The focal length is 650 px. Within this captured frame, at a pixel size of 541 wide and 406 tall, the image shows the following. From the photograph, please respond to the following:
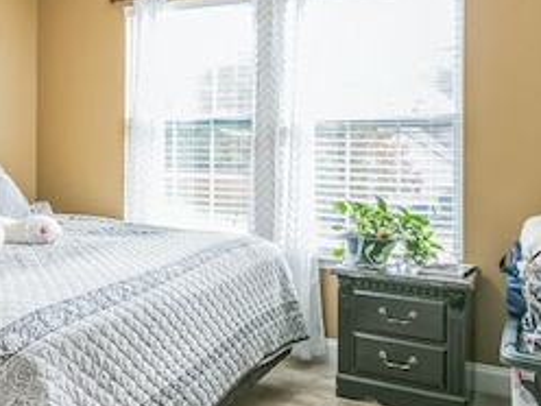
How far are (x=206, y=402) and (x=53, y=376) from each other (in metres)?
0.87

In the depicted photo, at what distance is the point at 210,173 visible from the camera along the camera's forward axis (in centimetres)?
422

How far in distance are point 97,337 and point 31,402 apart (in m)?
0.32

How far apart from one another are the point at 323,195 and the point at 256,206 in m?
0.40

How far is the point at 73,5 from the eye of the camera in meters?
4.49

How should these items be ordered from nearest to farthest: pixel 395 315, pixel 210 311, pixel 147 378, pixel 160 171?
pixel 147 378, pixel 210 311, pixel 395 315, pixel 160 171

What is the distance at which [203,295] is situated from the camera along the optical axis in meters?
2.63

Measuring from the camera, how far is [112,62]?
440 centimetres

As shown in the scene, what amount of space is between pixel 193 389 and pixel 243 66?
2.25 metres

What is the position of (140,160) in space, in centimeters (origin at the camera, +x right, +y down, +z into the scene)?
(-89, -29, 428)

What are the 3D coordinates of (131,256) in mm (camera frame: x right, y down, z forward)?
(-615, 229, 2805)

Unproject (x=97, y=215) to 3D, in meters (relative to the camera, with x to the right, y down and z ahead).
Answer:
(-1.26, 0.08, 4.56)

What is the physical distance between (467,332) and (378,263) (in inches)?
19.9

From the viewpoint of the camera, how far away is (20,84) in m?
4.52

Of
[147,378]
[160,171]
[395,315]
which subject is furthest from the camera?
[160,171]

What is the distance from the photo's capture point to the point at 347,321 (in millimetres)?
3414

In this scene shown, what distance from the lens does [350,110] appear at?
12.6ft

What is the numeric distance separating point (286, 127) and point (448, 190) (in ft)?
3.07

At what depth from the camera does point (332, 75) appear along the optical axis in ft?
12.6

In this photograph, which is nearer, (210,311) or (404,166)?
(210,311)

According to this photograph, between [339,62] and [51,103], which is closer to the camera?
[339,62]

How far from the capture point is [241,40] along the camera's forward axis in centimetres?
406

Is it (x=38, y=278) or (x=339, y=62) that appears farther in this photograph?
(x=339, y=62)
